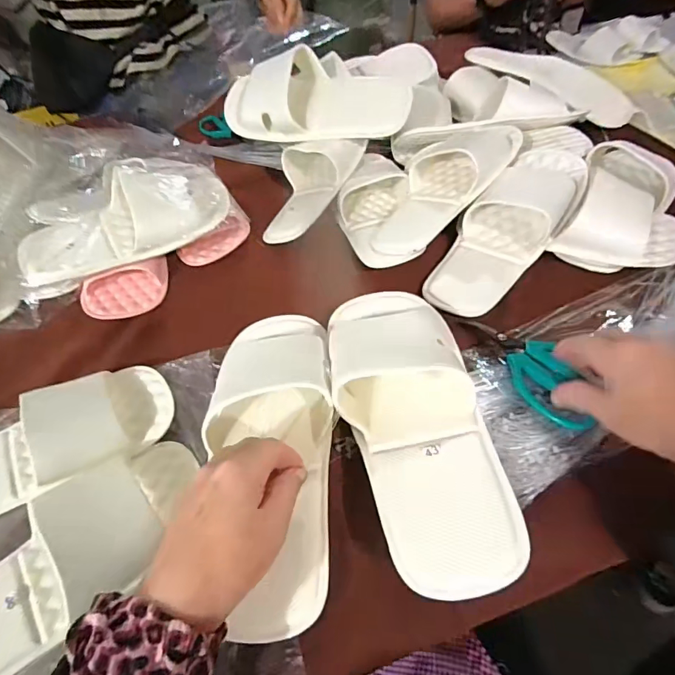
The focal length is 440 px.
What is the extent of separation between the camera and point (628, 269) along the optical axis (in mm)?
489

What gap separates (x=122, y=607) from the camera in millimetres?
225

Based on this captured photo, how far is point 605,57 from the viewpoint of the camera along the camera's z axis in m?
1.07

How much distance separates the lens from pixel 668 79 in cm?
100.9

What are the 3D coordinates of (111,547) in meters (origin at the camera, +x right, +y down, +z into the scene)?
(-0.162, 0.151, 0.317)

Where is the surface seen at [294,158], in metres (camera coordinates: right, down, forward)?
(-0.059, -0.248, 0.610)

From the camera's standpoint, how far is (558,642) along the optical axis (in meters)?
0.64

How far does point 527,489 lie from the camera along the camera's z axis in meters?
0.34

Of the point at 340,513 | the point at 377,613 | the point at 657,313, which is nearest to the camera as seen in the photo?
the point at 377,613

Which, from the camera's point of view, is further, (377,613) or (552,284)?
(552,284)

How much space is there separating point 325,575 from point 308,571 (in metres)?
0.01

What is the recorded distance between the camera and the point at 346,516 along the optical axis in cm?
34.0

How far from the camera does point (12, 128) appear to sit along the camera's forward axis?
56.1 cm

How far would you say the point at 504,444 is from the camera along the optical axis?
35.3cm

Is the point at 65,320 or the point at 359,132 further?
the point at 359,132

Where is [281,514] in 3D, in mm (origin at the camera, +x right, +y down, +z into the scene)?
(-34, 109, 271)

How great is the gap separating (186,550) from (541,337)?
35.8 centimetres

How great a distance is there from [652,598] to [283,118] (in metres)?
0.81

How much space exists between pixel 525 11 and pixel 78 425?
155.0 cm

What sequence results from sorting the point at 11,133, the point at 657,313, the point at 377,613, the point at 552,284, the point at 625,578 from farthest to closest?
the point at 625,578
the point at 11,133
the point at 552,284
the point at 657,313
the point at 377,613

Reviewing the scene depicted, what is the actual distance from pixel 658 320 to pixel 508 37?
109.6 cm

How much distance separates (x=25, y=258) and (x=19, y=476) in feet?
0.77

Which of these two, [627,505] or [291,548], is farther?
[627,505]
